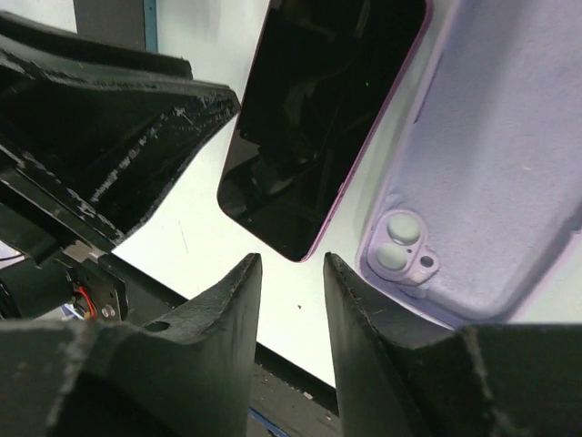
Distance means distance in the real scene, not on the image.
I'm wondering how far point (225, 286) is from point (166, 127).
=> roughly 76 mm
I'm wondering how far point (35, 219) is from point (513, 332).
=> roughly 154 mm
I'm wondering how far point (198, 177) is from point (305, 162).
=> roughly 90 mm
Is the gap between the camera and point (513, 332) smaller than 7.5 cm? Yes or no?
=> yes
